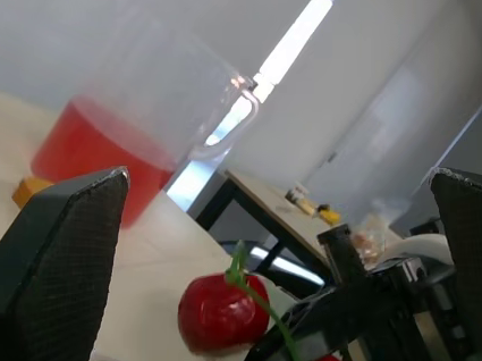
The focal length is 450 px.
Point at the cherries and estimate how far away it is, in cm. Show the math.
Position in the image: (223, 310)
Endpoints: (178, 321), (255, 303)
Span in the image = √((255 − 178)² + (321 − 303)²) = 79 px
True span ≈ 2.4 cm
Distance = focal length × true span / span in the image = 450 × 2.4 / 79 = 13.7 cm
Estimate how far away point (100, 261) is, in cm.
8.5
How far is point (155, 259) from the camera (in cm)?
57.9
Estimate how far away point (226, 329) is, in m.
0.130
